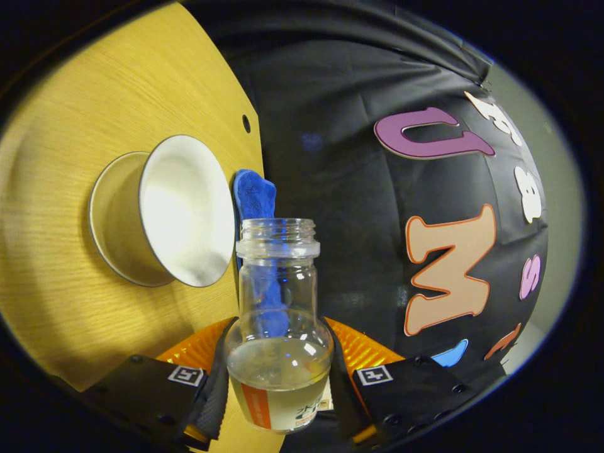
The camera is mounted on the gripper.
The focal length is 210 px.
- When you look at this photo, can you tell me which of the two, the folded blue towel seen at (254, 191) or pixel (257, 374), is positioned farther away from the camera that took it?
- the folded blue towel seen at (254, 191)
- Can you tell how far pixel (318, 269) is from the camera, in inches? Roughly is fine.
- about 20in
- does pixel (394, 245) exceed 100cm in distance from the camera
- no
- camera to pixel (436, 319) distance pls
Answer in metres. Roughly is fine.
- about 0.42m
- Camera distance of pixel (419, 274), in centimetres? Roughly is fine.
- about 44cm
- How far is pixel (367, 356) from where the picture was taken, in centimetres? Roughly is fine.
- about 8cm
